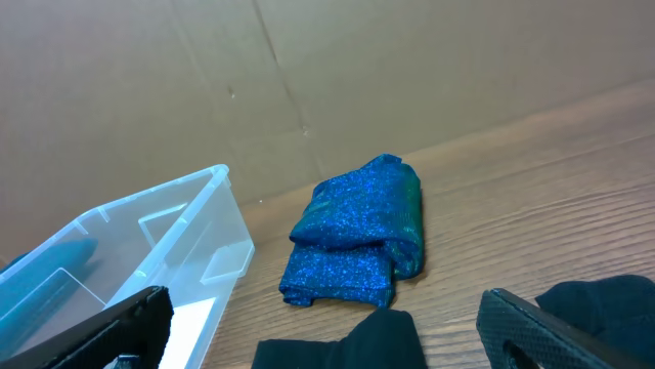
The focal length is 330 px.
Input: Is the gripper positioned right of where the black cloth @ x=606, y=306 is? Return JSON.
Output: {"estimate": false}
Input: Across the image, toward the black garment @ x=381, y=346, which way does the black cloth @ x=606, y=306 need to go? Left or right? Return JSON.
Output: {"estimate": "left"}
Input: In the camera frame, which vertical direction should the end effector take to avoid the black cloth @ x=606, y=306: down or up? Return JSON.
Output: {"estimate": "up"}
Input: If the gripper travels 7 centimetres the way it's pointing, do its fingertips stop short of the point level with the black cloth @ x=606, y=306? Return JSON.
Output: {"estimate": true}
